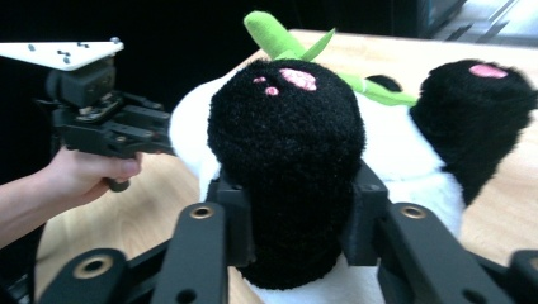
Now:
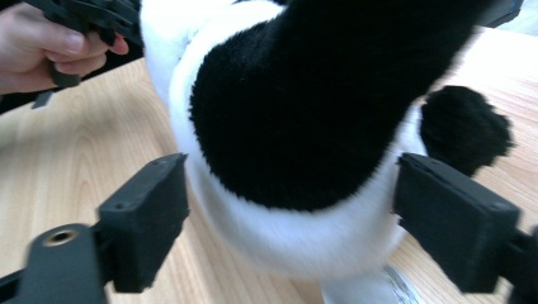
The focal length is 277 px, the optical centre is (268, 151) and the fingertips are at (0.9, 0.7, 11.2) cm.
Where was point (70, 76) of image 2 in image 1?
[124, 182]
